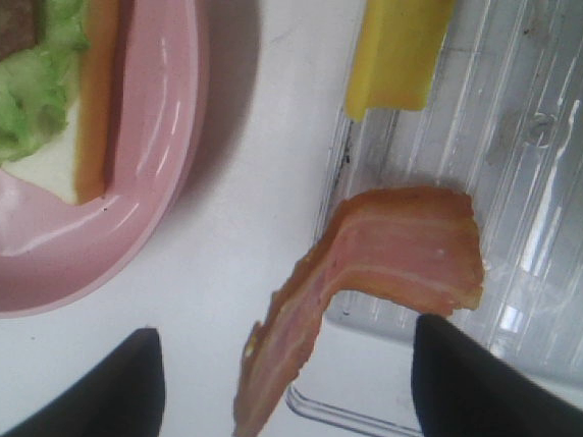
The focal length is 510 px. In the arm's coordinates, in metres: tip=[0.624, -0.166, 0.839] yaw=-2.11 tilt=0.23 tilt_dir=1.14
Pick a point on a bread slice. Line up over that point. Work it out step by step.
Bread slice: pixel (66, 167)
Where the gripper would land: (285, 341)
Gap right in the picture ≈ -0.096 m
Gap up in the picture ≈ 0.021 m
Picture right, in the arm's axes = (cos(yaw), sin(yaw)) = (cos(-2.11), sin(-2.11)) = (-0.513, -0.858)
Picture up, in the arm's axes = (-sin(yaw), cos(yaw)) = (0.858, -0.513)
Move = gap right × picture right + gap up × picture up = -0.096 × (-0.513, -0.858) + 0.021 × (0.858, -0.513) = (0.067, 0.072) m
Target = tip + move = (0.624, -0.166) + (0.067, 0.072) = (0.691, -0.094) m
Distance to move = √(0.067² + 0.072²) = 0.098 m
Lined up to begin with (within 0.02 m)? 0.098 ≥ 0.02, so no
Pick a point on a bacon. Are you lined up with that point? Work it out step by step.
Bacon: pixel (404, 244)
Where the gripper would land: (285, 341)
Gap right in the picture ≈ 0.030 m
Gap up in the picture ≈ -0.003 m
Picture right, in the arm's axes = (cos(yaw), sin(yaw)) = (cos(-2.11), sin(-2.11)) = (-0.513, -0.858)
Picture up, in the arm's axes = (-sin(yaw), cos(yaw)) = (0.858, -0.513)
Move = gap right × picture right + gap up × picture up = 0.030 × (-0.513, -0.858) + (-0.003) × (0.858, -0.513) = (-0.018, -0.024) m
Target = tip + move = (0.624, -0.166) + (-0.018, -0.024) = (0.606, -0.190) m
Distance to move = √((-0.018)² + (-0.024)²) = 0.030 m
Lined up (within 0.02 m)? 0.030 ≥ 0.02, so no
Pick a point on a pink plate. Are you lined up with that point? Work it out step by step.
Pink plate: pixel (30, 254)
Where the gripper would land: (285, 341)
Gap right in the picture ≈ -0.129 m
Gap up in the picture ≈ -0.025 m, ignoring height (the point only appears above the landing spot because of the viewpoint)
Picture right, in the arm's axes = (cos(yaw), sin(yaw)) = (cos(-2.11), sin(-2.11)) = (-0.513, -0.858)
Picture up, in the arm's axes = (-sin(yaw), cos(yaw)) = (0.858, -0.513)
Move = gap right × picture right + gap up × picture up = -0.129 × (-0.513, -0.858) + (-0.025) × (0.858, -0.513) = (0.045, 0.124) m
Target = tip + move = (0.624, -0.166) + (0.045, 0.124) = (0.669, -0.042) m
Distance to move = √(0.045² + 0.124²) = 0.132 m
Lined up (within 0.02 m)? 0.132 ≥ 0.02, so no
